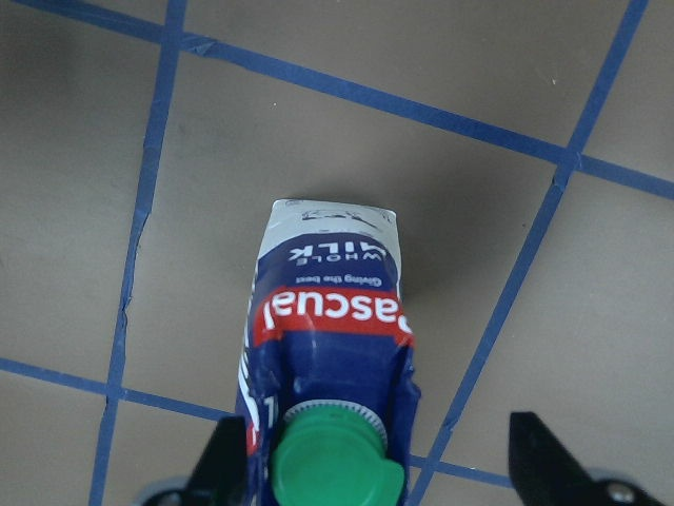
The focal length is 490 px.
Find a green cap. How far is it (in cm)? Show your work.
Location: (329, 461)
Edges: (272, 455), (383, 455)
Size in the image = 383 − 272 = 111 px
True size ≈ 2.9 cm
Distance from the camera = focal length × true size / size in the image = 490 × 2.9 / 111 = 12.8 cm
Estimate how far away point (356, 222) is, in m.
0.21
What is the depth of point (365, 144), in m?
0.29
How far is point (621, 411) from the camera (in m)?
0.35
